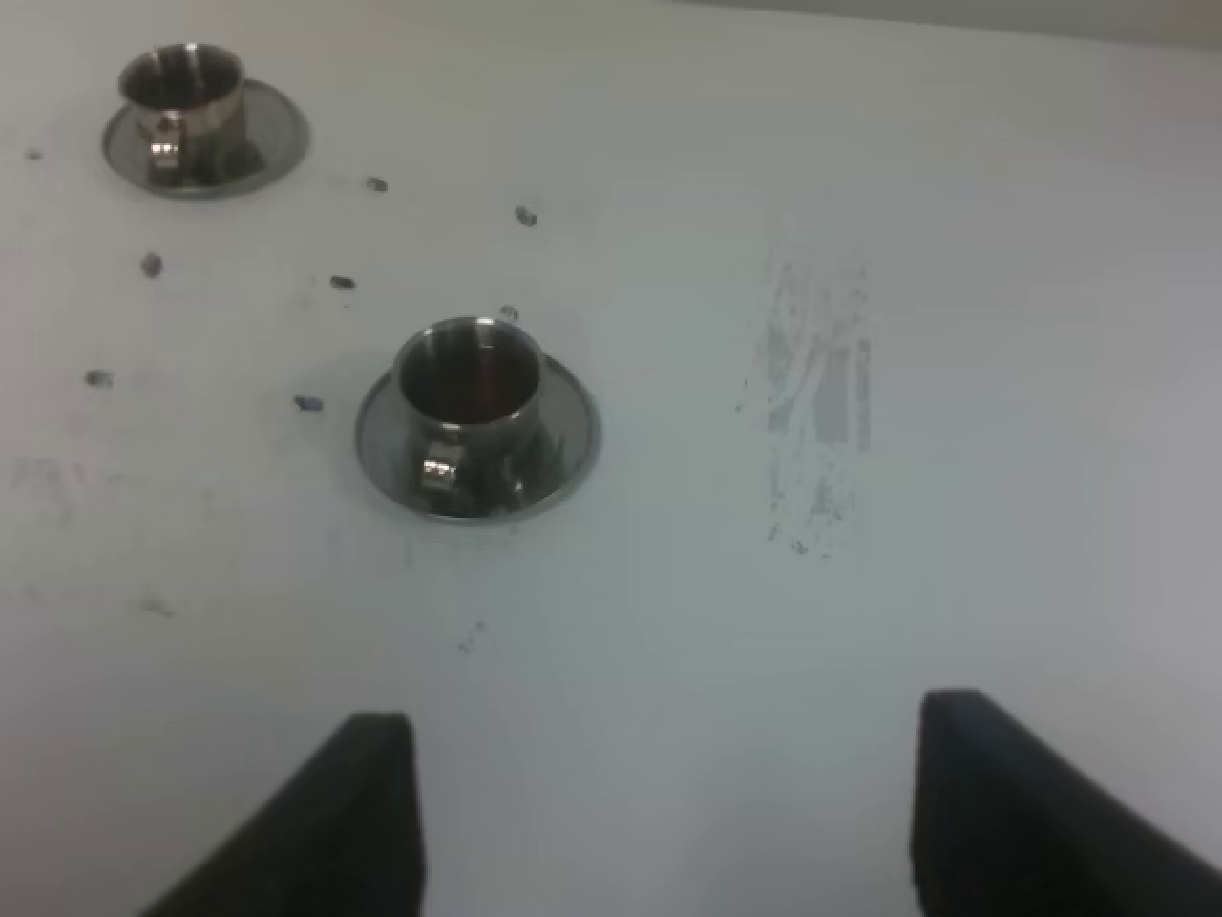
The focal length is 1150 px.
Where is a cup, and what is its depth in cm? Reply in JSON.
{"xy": [184, 90], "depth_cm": 57.3}
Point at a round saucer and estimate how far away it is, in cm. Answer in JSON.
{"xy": [558, 463], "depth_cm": 45.1}
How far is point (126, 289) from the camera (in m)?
0.519
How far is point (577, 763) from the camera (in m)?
0.381
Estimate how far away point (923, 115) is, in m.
0.631
